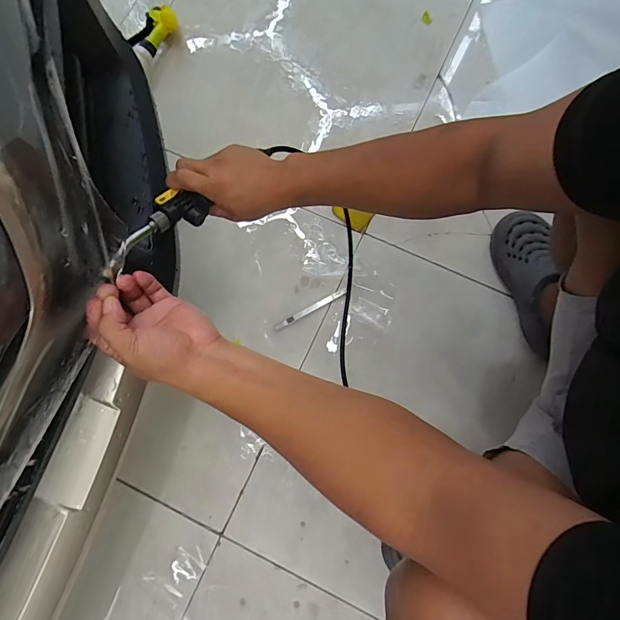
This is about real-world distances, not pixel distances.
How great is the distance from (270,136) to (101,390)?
0.608m

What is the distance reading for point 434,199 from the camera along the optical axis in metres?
0.401

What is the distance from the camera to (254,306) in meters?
0.720

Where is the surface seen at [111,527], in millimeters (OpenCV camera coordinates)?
(-344, 377, 678)

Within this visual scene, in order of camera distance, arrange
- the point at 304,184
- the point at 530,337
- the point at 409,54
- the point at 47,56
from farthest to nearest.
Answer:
the point at 409,54
the point at 530,337
the point at 304,184
the point at 47,56

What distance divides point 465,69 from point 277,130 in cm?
37.9

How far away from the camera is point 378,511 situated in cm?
28.4

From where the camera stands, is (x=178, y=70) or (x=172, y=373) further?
(x=178, y=70)

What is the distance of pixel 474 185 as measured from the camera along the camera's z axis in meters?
0.378

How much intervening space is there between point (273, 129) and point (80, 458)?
67.5cm

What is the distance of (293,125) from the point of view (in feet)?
2.603

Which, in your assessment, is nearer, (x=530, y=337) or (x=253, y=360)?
(x=253, y=360)

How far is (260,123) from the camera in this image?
2.619ft

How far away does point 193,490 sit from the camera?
684 mm

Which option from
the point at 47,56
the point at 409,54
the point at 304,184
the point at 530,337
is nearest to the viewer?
the point at 47,56

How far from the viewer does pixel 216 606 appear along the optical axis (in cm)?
65.2

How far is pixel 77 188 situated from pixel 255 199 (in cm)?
17.8

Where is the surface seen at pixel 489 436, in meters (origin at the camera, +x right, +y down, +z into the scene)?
(0.295, 0.207, 0.642)

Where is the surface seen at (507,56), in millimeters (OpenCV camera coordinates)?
(372, -476, 736)

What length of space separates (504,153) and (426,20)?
1.891 ft

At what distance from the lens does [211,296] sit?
2.320 feet

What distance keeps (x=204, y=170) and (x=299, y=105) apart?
46.2 cm

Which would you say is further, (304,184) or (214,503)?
(214,503)
